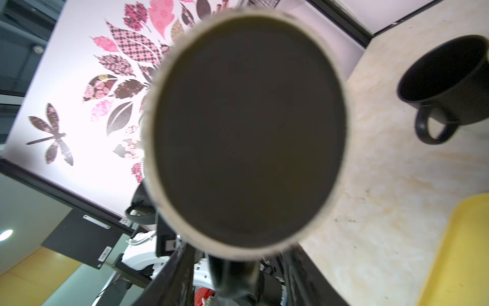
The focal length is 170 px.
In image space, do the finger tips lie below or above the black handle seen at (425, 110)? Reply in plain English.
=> The finger tips appear below the black handle seen at (425, 110) in the photo.
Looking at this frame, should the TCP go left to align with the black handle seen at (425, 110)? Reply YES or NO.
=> NO
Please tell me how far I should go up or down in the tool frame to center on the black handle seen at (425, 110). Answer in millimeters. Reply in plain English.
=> The TCP, moving up or down in gripper coordinates to center on the black handle seen at (425, 110), needs to go 27 millimeters up.
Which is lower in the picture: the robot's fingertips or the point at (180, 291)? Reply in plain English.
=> The point at (180, 291) is lower in the picture.
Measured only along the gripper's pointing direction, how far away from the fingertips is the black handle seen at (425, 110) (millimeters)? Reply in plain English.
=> Along the gripper's pointing direction, the black handle seen at (425, 110) lies ahead of the fingertips by 164 millimeters.
